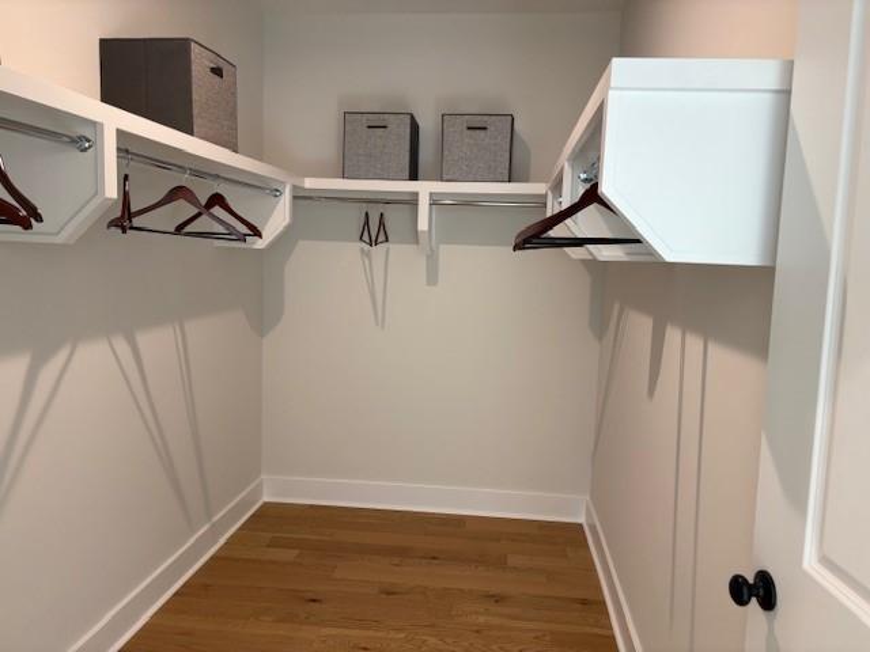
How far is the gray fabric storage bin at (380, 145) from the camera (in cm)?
277.9
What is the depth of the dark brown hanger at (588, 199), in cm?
135.5
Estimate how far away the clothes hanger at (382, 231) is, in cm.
310.4
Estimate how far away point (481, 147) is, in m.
2.750
